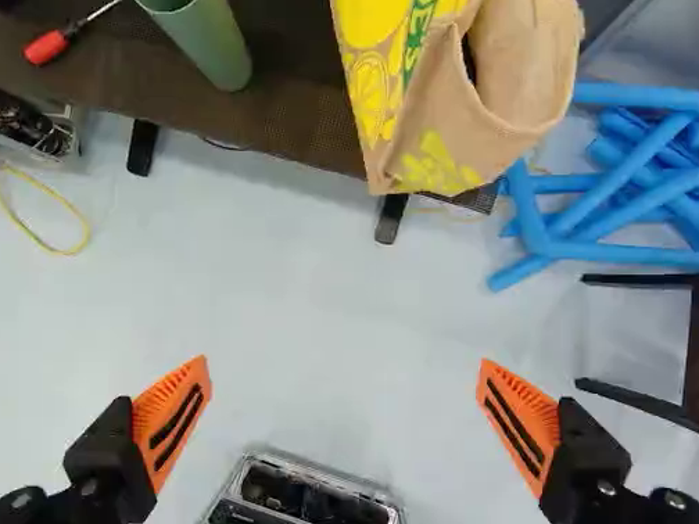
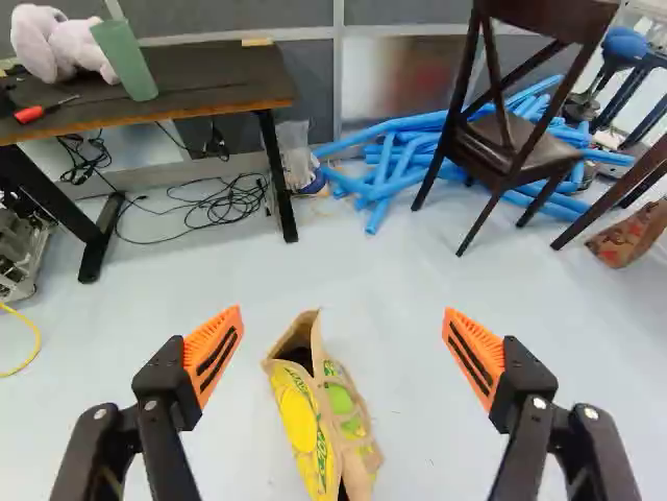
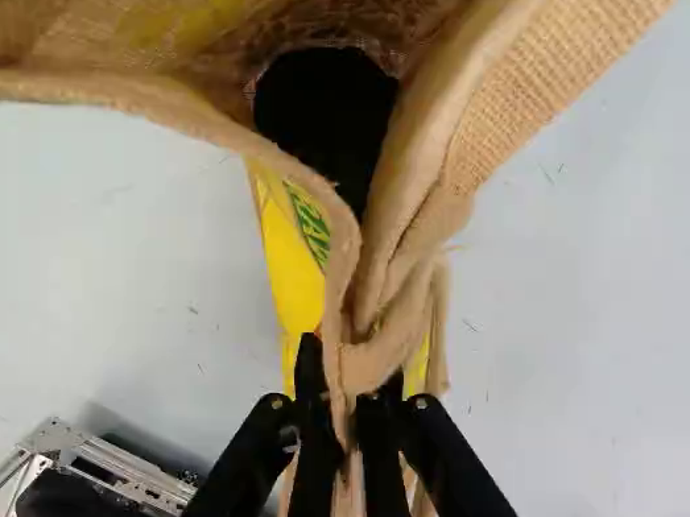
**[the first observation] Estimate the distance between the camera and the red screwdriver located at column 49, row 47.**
It's about 20.3 in away.

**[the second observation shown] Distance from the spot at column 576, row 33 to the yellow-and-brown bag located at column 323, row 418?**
roughly 39.3 in

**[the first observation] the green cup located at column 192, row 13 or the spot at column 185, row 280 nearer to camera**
The green cup located at column 192, row 13 is in front.

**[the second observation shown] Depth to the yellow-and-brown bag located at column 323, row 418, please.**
Roughly 22.0 in.

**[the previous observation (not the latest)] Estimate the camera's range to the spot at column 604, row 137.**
Maybe 64.5 in.

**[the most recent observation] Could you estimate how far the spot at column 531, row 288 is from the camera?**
Close to 18.7 in.

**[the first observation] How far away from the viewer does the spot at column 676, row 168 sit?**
Close to 41.2 in.

